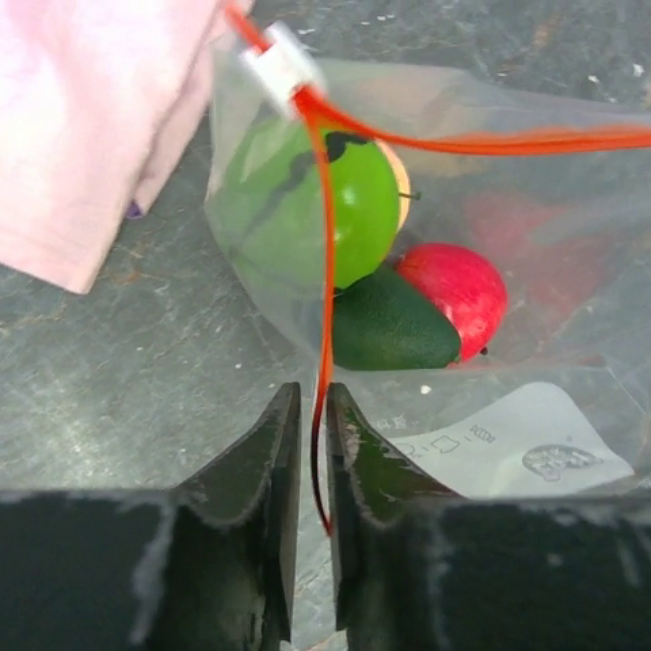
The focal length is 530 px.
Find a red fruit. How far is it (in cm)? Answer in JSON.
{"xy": [464, 285], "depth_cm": 30.2}
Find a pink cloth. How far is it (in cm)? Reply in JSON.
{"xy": [33, 115], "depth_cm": 30.2}
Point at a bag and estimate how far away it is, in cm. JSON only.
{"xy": [600, 210], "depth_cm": 42.4}
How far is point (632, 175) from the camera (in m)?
0.432
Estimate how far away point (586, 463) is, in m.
0.413
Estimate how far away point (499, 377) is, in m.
0.398
